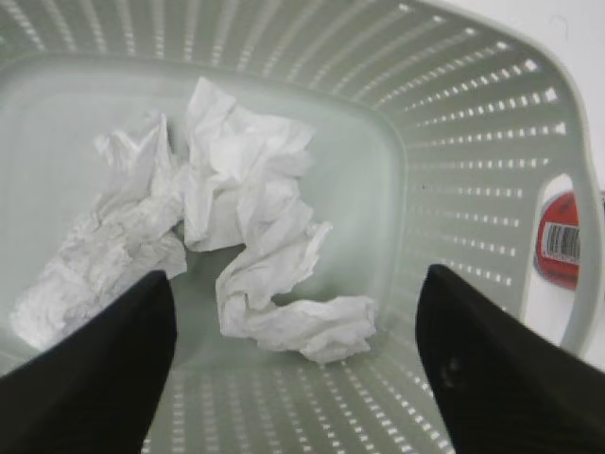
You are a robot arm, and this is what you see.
Which way, and how far, should the hand shift sideways to be centered on the handle cutout at 561,240? -> It's 13.0 centimetres to the right.
The wads at 254,227 sits on which side of the fingers, left or right? -> From what I can see, left.
If the end effector travels 5 centimetres straight along where it's pointed, does it stop short of the wads at 254,227? True or false? -> true
How far forward is the handle cutout at 561,240, measured from the fingertips along where the gripper points? -> Approx. 9.9 centimetres.
